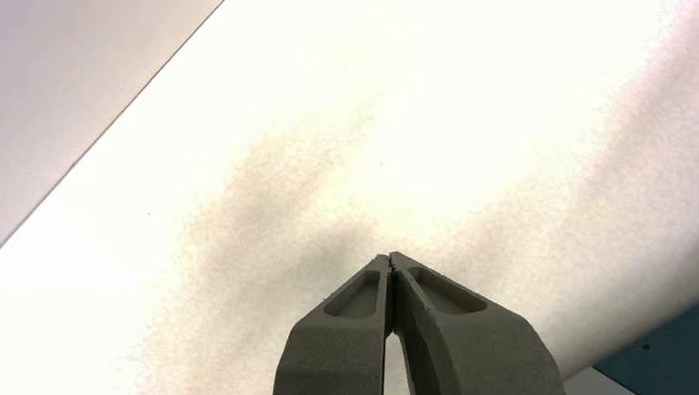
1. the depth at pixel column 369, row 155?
18.9cm
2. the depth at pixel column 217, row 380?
18.2cm
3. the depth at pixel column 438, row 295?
9.9cm
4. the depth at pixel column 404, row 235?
18.9cm
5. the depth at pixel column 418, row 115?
19.1cm
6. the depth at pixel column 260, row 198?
18.5cm
